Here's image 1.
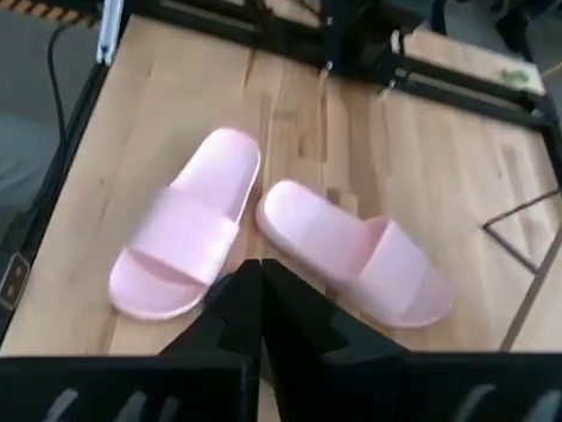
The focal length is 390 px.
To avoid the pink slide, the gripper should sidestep right.
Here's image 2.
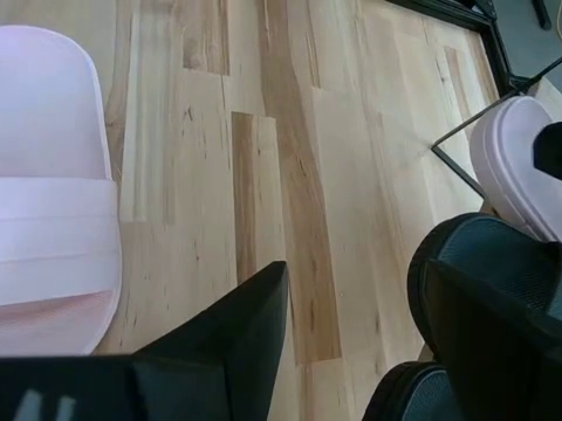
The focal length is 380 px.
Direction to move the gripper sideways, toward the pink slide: right.
